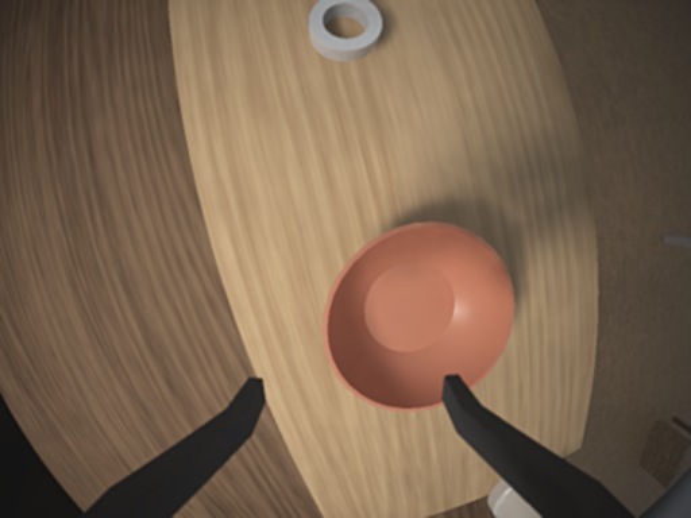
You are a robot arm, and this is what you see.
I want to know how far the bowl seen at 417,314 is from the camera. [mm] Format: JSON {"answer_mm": 233}
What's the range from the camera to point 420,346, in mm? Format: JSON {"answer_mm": 237}
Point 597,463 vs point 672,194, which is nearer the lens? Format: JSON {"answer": "point 672,194"}
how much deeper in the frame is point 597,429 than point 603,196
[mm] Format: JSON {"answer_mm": 253}
